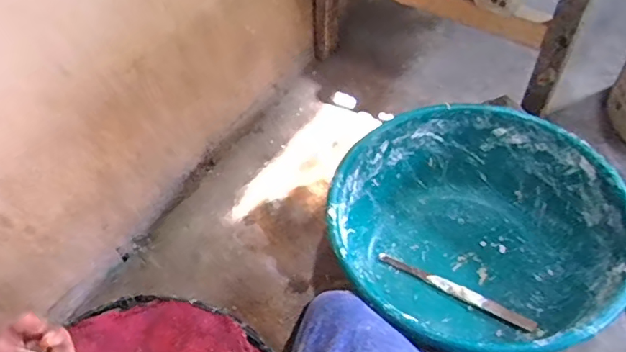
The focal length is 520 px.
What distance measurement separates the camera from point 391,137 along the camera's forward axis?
2.978 ft

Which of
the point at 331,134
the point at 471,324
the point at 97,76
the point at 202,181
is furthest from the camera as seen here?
the point at 331,134

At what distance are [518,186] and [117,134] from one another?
0.70 metres

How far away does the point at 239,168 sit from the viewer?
106.2 centimetres

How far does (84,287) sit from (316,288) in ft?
1.31

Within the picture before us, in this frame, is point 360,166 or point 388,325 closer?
point 388,325

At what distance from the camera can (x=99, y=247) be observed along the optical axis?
861 mm

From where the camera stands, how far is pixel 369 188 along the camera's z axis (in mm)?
941

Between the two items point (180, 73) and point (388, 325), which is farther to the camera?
point (180, 73)

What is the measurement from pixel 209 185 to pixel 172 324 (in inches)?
18.93

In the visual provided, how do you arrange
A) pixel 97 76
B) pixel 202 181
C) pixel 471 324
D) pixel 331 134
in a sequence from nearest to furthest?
1. pixel 97 76
2. pixel 471 324
3. pixel 202 181
4. pixel 331 134

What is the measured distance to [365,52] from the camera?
4.112 feet

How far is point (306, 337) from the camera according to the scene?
659mm

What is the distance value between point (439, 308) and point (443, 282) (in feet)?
0.15

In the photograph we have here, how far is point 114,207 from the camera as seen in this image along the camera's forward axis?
2.834 feet

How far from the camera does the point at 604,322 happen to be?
65.1 centimetres

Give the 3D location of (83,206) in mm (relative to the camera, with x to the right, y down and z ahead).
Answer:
(-366, 48, 800)

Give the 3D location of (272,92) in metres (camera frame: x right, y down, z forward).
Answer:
(-0.091, -0.182, 1.144)

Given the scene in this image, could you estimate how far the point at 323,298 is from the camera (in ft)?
2.28

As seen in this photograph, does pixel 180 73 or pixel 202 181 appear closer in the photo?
pixel 180 73

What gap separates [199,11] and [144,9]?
0.12m

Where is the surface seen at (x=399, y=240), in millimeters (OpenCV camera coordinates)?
(156, 119, 944)

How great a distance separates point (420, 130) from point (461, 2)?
23.4 cm
